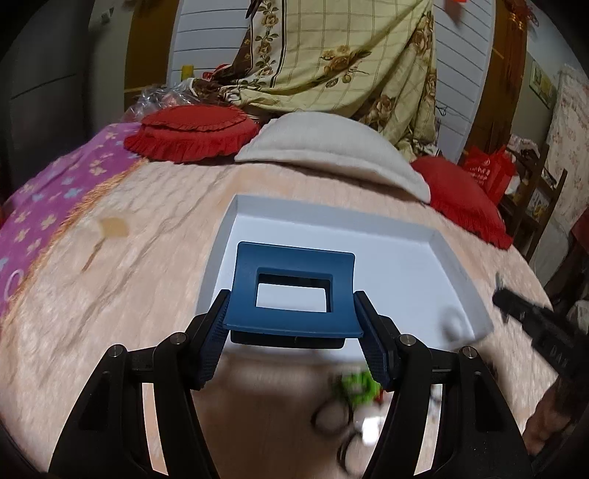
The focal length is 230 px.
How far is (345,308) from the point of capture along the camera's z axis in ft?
0.347

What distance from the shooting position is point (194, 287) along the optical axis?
8.16 inches

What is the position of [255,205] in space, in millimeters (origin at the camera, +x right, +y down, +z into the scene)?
(-49, -49, 305)

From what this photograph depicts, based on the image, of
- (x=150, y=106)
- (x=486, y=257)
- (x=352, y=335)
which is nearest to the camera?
(x=352, y=335)

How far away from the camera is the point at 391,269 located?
0.281m

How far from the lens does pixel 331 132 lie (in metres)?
0.445

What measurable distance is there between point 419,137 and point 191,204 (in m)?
1.073

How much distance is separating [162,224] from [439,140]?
1389mm

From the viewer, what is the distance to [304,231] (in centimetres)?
30.9

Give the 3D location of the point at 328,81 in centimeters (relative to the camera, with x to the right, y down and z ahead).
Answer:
(15.7, -68.1, 78.8)

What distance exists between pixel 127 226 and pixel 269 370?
0.255 meters

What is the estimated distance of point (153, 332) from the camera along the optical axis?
0.160 meters

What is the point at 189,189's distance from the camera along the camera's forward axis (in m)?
0.345

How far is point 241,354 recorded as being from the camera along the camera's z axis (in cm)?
16.8

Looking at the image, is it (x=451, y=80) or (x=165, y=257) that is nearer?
(x=165, y=257)

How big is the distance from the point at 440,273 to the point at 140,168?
58.6 cm

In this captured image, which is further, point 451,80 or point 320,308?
point 451,80

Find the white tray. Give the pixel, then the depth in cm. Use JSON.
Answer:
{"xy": [455, 273], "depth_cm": 28.1}
